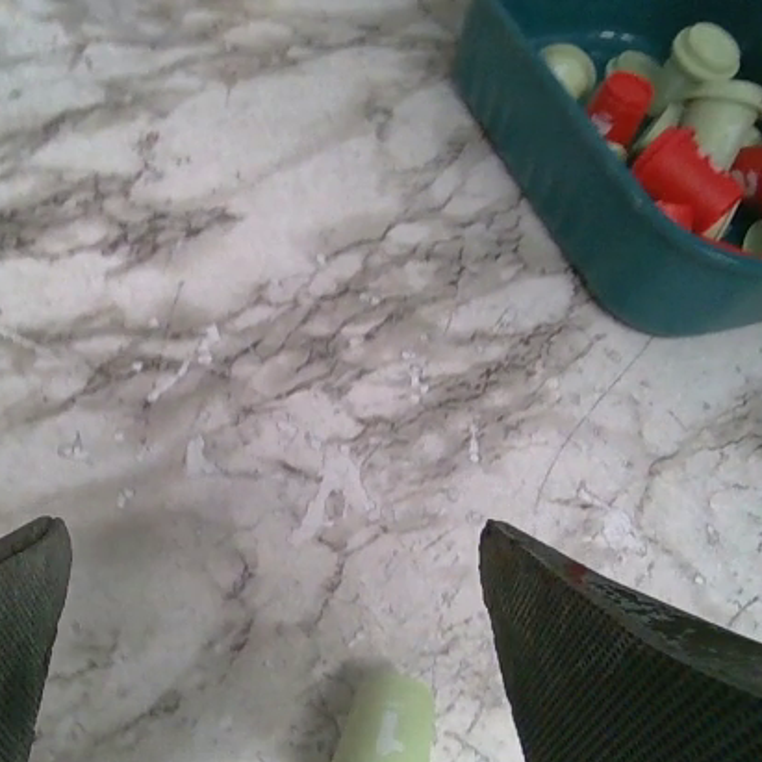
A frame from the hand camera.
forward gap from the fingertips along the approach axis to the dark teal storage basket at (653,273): 0.166 m
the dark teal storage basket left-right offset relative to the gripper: right: 0.162 m
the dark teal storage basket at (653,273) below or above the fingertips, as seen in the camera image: above
